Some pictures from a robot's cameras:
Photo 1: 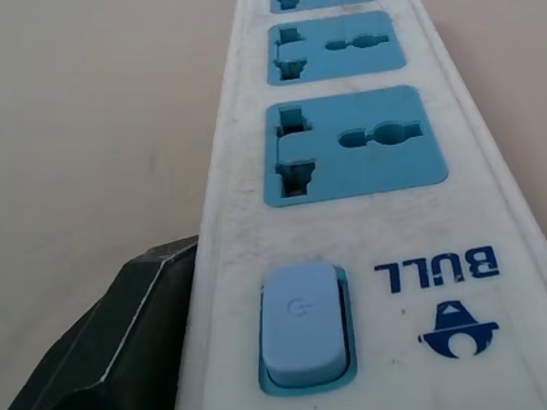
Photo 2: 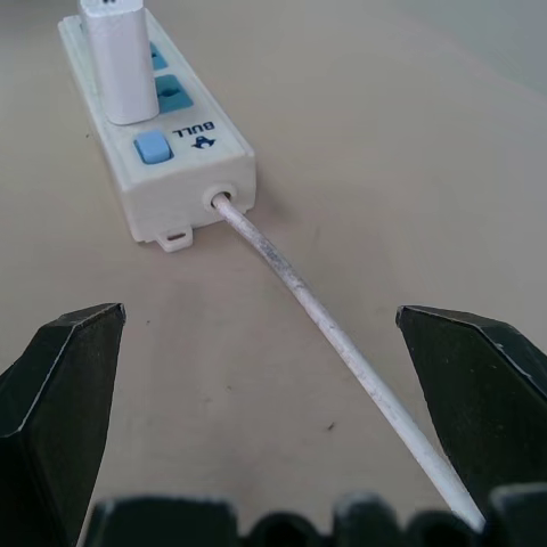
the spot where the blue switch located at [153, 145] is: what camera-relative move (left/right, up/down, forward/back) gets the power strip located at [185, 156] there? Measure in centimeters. 1.3 centimeters left; 0.5 centimeters up; 0.0 centimeters forward
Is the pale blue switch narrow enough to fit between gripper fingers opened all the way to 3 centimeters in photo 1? yes
